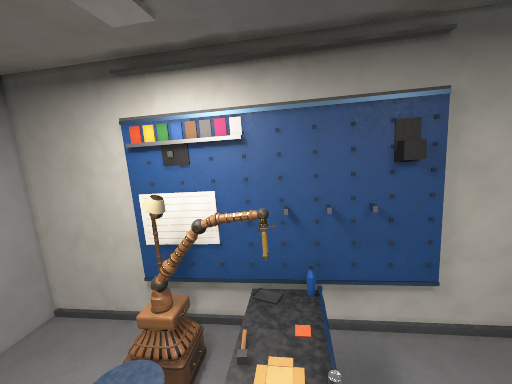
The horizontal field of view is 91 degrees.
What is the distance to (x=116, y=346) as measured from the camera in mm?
2827

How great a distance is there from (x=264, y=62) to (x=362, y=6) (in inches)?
36.47

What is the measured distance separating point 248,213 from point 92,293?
110.35 inches

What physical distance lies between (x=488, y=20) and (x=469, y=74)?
43.7 cm

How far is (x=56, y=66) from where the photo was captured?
9.236 ft

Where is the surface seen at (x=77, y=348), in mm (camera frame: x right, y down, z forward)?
(-2013, 1765, 2840)

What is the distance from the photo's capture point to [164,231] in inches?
113.97

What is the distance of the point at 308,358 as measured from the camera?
1427 mm

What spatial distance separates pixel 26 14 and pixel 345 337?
395.6cm

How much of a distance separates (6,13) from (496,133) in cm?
404.3

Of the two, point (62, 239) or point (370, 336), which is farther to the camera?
point (62, 239)

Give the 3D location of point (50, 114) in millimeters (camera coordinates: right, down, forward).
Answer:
(-2413, -910, 2957)

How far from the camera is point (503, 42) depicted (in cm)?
216.7

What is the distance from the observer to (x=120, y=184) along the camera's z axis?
2985 mm

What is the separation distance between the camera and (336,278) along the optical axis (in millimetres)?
2706

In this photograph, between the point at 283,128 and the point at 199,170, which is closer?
the point at 283,128

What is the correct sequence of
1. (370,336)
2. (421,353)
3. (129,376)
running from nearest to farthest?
1. (129,376)
2. (421,353)
3. (370,336)

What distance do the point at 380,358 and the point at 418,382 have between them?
1.083 ft

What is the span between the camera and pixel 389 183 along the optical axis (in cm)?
244.5

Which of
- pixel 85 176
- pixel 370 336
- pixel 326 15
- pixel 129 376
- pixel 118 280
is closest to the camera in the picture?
pixel 129 376

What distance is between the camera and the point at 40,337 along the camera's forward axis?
3.062 metres

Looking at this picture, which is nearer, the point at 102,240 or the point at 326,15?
the point at 326,15

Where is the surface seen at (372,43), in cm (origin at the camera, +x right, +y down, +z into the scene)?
(107.3, -136.7, 231.9)
